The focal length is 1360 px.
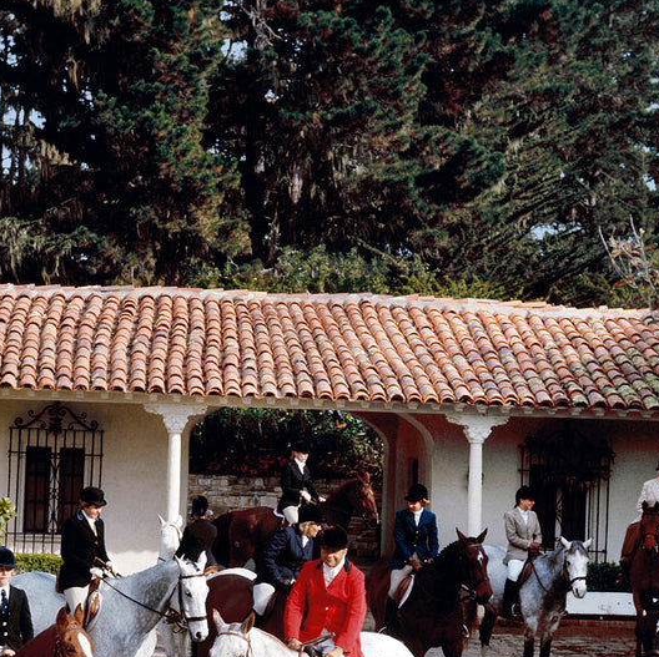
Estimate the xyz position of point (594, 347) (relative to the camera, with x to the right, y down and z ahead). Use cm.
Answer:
(422, 30, 2173)

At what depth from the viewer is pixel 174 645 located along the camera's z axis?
1391 cm

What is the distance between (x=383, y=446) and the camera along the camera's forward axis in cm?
2799

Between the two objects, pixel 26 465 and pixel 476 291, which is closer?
pixel 26 465

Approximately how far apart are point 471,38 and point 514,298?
5921 mm

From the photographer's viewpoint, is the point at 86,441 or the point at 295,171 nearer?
the point at 86,441

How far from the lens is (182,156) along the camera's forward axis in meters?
26.7

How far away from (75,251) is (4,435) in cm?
785

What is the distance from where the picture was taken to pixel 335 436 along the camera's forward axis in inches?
1238

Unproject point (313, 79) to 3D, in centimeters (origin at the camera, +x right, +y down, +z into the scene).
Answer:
(-34, -528, 2879)

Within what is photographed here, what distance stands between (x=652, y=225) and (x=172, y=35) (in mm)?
13941

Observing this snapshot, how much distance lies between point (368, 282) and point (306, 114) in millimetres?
3748

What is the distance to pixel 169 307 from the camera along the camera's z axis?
22003 mm

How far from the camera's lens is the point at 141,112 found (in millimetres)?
26423

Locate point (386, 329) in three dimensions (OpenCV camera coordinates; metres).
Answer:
(0.91, 0.02, 21.84)

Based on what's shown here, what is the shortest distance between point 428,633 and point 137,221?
1641cm

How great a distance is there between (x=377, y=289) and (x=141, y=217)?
533cm

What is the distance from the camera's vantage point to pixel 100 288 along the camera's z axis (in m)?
22.6

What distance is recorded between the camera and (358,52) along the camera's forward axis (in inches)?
1120

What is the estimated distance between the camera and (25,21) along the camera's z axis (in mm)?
27577

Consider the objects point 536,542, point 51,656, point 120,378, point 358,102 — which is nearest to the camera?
point 51,656

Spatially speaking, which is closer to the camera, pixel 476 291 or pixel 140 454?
pixel 140 454

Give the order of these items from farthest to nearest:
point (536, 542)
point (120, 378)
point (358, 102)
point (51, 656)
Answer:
1. point (358, 102)
2. point (120, 378)
3. point (536, 542)
4. point (51, 656)
